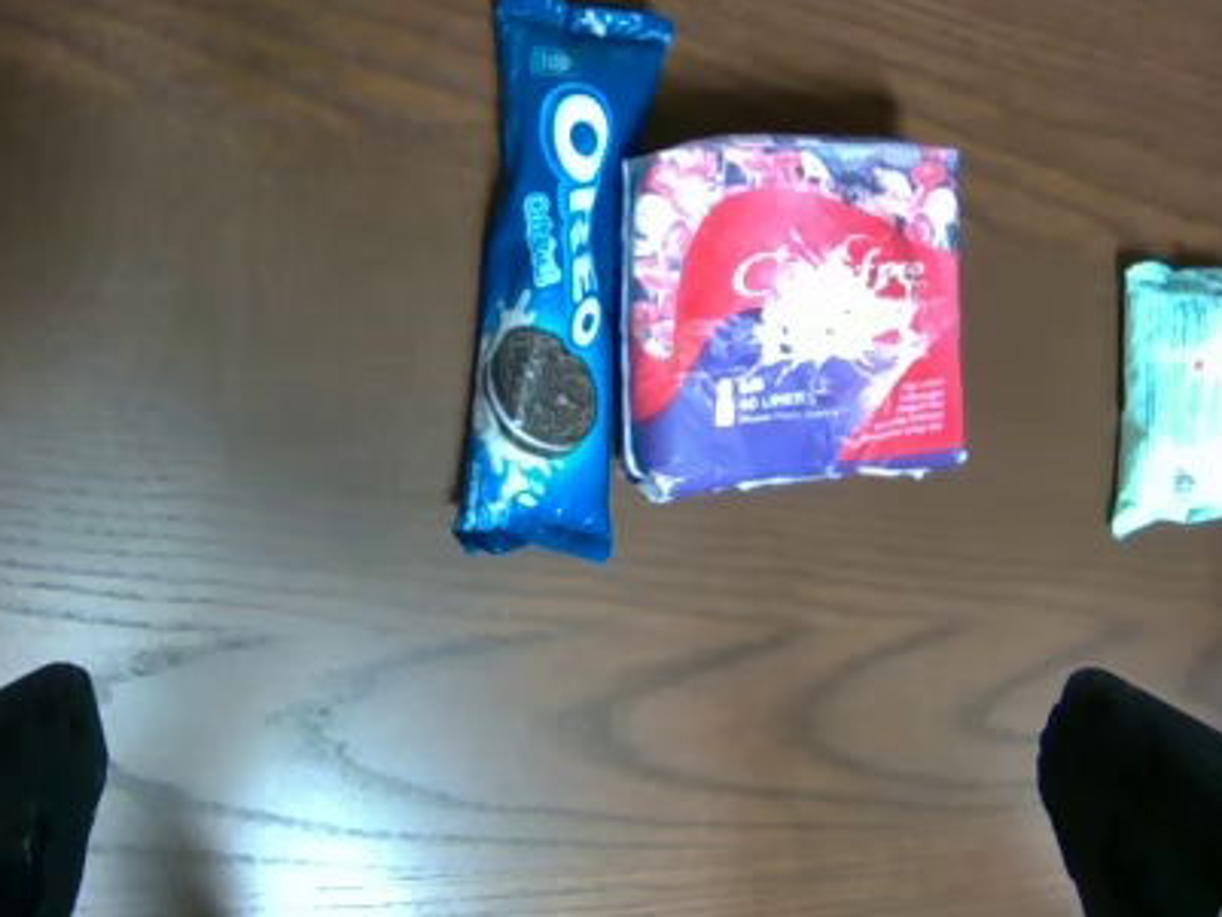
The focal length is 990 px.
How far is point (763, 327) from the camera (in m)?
0.335
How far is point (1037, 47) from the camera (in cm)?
43.4
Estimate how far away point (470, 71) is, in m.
0.353
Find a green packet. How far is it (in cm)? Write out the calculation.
Location: (1205, 312)
Edge pixels: (1193, 523), (1205, 270)
Apparent size = √((1205 − 1193)² + (523 − 270)²) = 253 px
True size ≈ 12.2 cm
Depth = focal length × true size ÷ apparent size = 990 × 12.2 ÷ 253 = 47.7 cm
